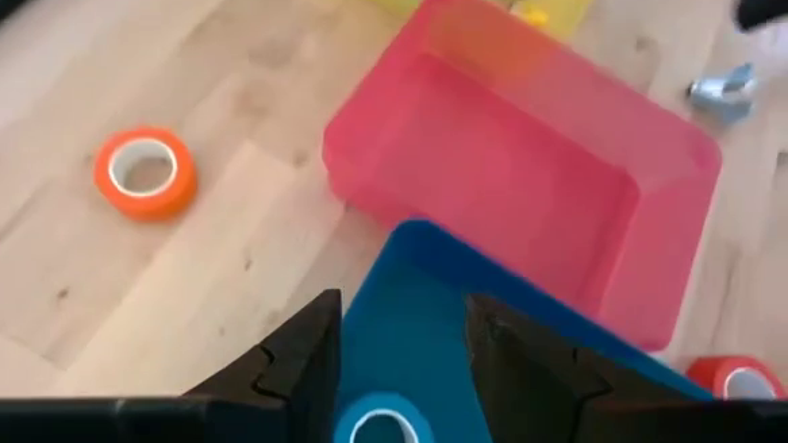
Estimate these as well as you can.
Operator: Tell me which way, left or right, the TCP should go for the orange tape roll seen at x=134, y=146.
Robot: Should be left.
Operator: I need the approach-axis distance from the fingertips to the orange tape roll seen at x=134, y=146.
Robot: Around 20.4 centimetres forward.
